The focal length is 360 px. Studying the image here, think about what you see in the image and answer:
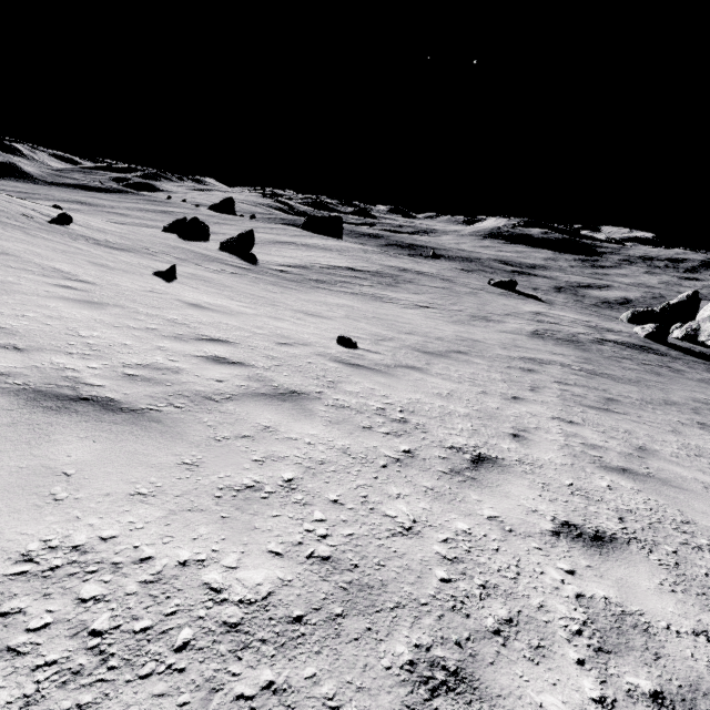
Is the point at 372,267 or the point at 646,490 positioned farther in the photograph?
the point at 372,267

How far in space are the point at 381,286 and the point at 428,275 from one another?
46.5 feet

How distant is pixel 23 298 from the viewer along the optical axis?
4.89 meters

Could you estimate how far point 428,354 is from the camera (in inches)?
385

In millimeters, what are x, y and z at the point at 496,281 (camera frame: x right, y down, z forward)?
(16025, -8358, 40219)

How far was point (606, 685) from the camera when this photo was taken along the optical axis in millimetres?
1545

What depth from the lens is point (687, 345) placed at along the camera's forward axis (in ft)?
97.1

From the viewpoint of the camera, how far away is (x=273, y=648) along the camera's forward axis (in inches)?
51.1

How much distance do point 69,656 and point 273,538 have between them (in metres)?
0.86

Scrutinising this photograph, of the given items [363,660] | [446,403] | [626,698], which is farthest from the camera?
[446,403]

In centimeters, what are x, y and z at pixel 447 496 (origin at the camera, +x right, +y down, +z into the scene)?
(72, 110, 275)

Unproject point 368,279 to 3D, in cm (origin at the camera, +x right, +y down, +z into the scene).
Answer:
(111, -608, 2842)

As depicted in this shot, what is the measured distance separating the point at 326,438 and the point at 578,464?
127 inches

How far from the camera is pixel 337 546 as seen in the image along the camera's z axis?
191 centimetres

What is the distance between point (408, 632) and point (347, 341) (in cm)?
685

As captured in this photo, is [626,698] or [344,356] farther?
[344,356]

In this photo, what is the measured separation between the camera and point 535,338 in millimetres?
17688

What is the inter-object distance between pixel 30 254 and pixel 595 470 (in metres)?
11.9

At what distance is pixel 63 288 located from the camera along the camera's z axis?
6160mm

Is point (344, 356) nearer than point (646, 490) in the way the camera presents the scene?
No

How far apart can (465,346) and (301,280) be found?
12.7 meters

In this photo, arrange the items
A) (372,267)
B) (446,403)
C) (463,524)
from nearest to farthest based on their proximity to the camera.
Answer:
(463,524) → (446,403) → (372,267)

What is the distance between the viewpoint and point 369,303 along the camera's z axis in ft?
61.2
